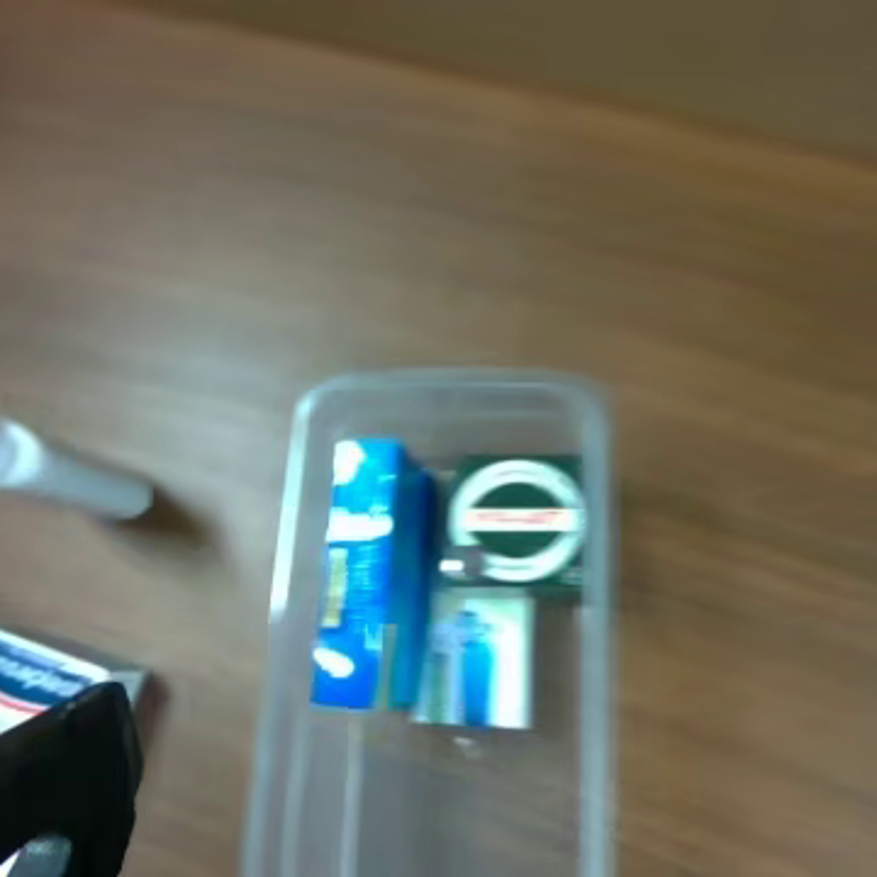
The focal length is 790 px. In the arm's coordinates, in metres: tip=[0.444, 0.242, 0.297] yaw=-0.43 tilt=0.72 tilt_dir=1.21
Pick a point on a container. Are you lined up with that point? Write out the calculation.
Container: at (388, 795)
Going straight down, the gripper lands at: (575, 686)
Error right in the picture: about -0.091 m
Error up in the picture: about -0.052 m
Picture right, in the arm's axes = (cos(yaw), sin(yaw)) = (cos(-0.43), sin(-0.43)) = (0.909, -0.417)
Picture up, in the arm's axes = (-sin(yaw), cos(yaw)) = (0.417, 0.909)
Move = error right * picture right + error up * picture up = -0.091 * (0.909, -0.417) + (-0.052) * (0.417, 0.909) = (-0.104, -0.009) m
Goal = tip + move = (0.444, 0.242) + (-0.104, -0.009) = (0.340, 0.233) m
Length of the move = sqrt((-0.104)^2 + (-0.009)^2) = 0.104 m
Lined up (within 0.02 m)? 0.104 >= 0.02, so no
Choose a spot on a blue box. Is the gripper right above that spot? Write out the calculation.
Blue box: at (373, 622)
Going straight down, the gripper lands at: (575, 686)
Error right in the picture: about -0.080 m
Error up in the picture: about 0.026 m
Picture right, in the arm's axes = (cos(yaw), sin(yaw)) = (cos(-0.43), sin(-0.43)) = (0.909, -0.417)
Picture up, in the arm's axes = (-sin(yaw), cos(yaw)) = (0.417, 0.909)
Move = error right * picture right + error up * picture up = -0.080 * (0.909, -0.417) + 0.026 * (0.417, 0.909) = (-0.062, 0.057) m
Goal = tip + move = (0.444, 0.242) + (-0.062, 0.057) = (0.382, 0.299) m
Length of the move = sqrt((-0.062)^2 + 0.057^2) = 0.084 m
Lined up (within 0.02 m)? 0.084 >= 0.02, so no
